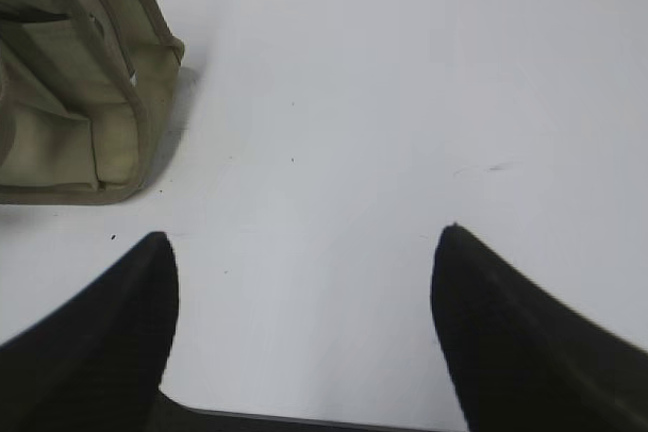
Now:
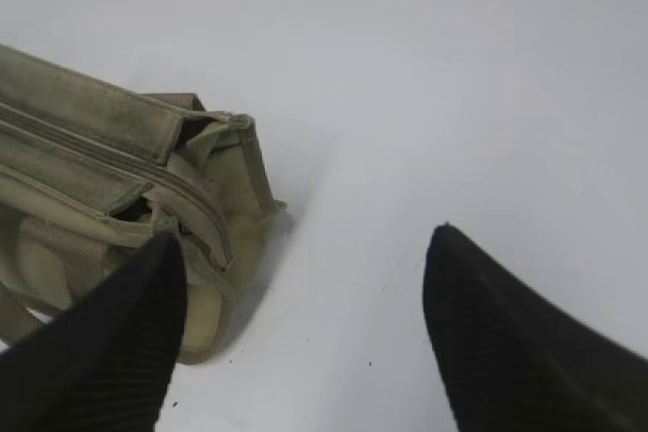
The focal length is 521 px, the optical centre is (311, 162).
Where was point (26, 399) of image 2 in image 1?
on the gripper
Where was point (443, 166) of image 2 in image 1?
out of view
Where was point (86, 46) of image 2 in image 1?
out of view
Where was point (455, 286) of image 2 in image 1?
on the gripper
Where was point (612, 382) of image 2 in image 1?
on the gripper
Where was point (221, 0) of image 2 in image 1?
out of view
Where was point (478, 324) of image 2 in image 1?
on the gripper
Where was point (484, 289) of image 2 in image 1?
on the gripper
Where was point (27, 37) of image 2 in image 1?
out of view
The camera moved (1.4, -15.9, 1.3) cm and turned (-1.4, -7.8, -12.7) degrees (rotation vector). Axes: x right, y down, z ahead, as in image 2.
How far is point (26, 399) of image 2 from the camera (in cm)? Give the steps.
Match in image 1: it moves with the camera, so can't triangulate
Depth ~ 6.2 cm
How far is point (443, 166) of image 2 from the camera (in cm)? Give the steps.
Match in image 1: out of view, so can't triangulate
Depth ~ 40.8 cm
